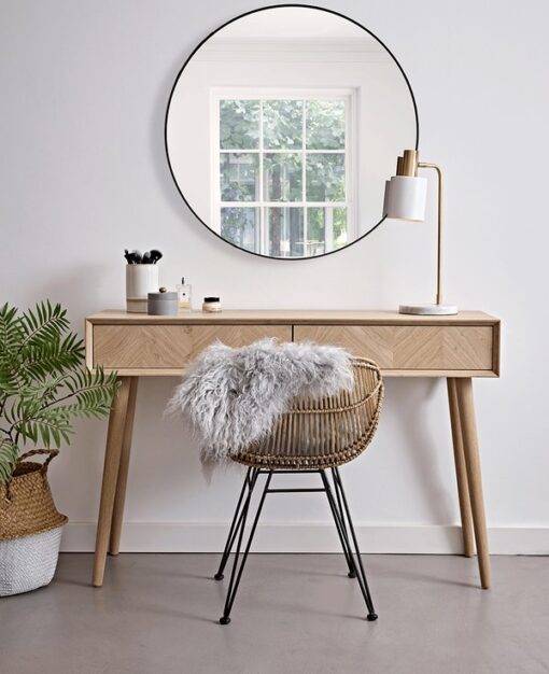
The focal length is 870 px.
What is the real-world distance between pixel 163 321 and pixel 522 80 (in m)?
1.49

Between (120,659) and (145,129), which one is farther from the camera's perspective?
(145,129)

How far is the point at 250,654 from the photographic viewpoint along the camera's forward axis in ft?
7.43

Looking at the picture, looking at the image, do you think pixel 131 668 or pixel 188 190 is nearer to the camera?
pixel 131 668

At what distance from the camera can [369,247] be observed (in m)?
3.07

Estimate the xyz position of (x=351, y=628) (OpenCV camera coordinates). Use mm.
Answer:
(213, 805, 2418)

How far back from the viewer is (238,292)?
121 inches

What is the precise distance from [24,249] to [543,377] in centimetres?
188

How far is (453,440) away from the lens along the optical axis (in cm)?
297

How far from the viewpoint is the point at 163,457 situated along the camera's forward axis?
3121mm

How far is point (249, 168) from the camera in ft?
10.00

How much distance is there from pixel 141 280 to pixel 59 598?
3.38 ft

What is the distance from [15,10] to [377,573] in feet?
7.41

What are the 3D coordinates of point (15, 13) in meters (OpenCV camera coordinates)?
(-0.89, -1.11, 2.99)

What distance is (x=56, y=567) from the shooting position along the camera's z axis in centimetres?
293

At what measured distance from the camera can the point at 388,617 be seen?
249cm

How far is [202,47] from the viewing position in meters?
2.99

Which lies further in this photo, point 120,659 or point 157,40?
point 157,40

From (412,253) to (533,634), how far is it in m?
1.32

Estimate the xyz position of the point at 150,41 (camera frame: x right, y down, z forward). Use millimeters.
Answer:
(-427, -1016, 3006)

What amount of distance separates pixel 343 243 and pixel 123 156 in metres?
0.83
